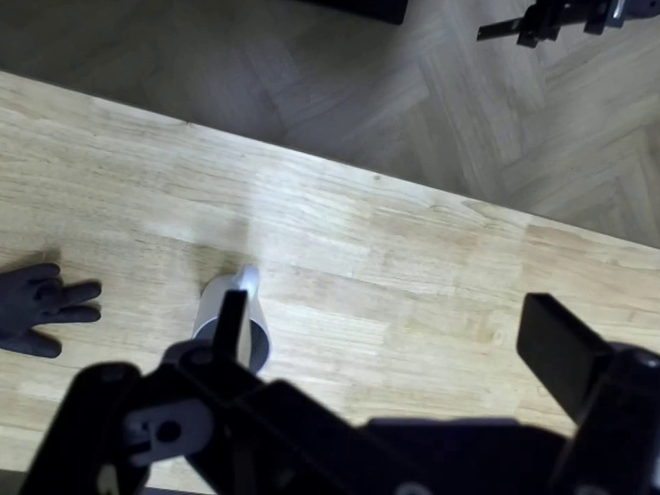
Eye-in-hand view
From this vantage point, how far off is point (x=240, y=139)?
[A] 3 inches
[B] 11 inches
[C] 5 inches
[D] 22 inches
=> [D]
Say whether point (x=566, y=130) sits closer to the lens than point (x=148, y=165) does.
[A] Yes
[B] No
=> [B]
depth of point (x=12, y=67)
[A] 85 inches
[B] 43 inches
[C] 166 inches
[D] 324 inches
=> [B]
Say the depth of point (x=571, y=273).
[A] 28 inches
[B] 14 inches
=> [A]
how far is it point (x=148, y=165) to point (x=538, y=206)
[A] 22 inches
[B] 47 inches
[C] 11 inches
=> [B]
